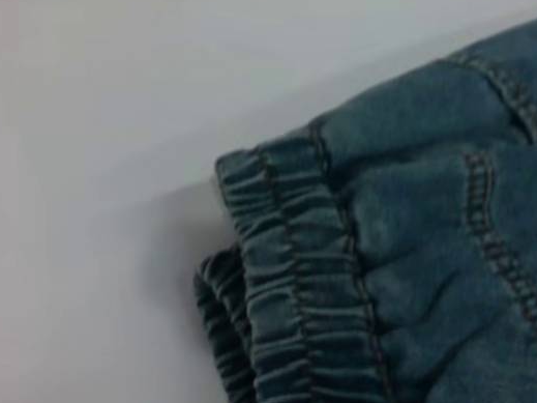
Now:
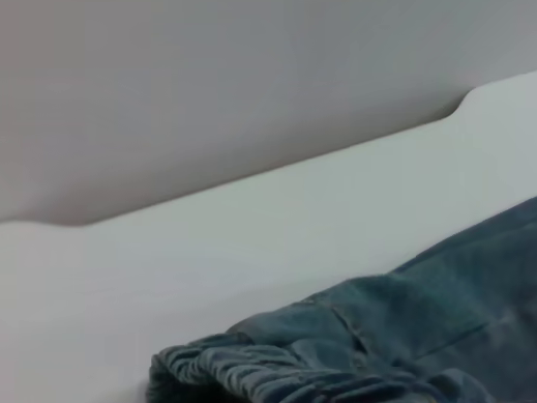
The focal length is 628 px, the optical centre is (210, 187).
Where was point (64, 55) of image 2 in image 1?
out of view
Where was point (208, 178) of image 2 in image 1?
out of view
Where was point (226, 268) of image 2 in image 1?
[343, 23]
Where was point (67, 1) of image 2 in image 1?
out of view
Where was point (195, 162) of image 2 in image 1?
out of view
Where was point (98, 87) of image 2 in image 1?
out of view
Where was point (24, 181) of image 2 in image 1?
out of view
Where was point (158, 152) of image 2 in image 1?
out of view
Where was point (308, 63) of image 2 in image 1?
out of view
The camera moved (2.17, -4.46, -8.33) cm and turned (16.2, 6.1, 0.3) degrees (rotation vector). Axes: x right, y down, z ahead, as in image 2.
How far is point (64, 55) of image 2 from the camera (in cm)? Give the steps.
In image 1: out of view, so can't triangulate
Depth ≈ 38.1 cm
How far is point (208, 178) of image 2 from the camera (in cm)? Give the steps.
In image 1: out of view, so can't triangulate
Depth ≈ 51.1 cm
